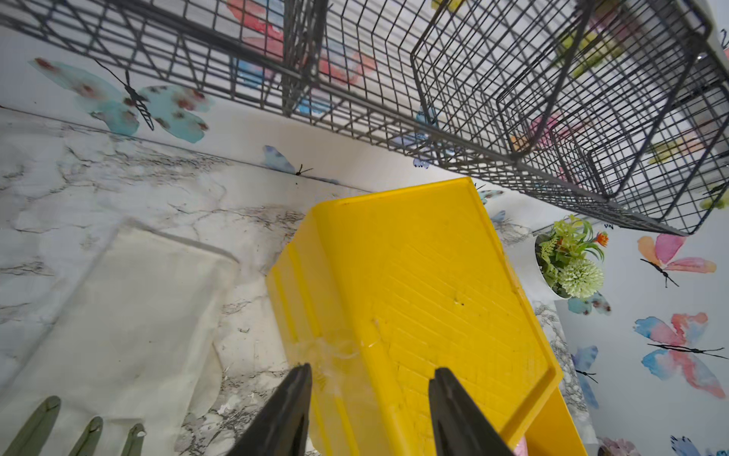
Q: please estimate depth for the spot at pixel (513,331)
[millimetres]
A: About 224 mm
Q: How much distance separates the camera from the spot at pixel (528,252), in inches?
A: About 20.5 in
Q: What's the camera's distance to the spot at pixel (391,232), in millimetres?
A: About 191 mm
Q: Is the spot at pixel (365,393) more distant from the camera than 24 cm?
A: No
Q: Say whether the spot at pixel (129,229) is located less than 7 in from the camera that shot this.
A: No
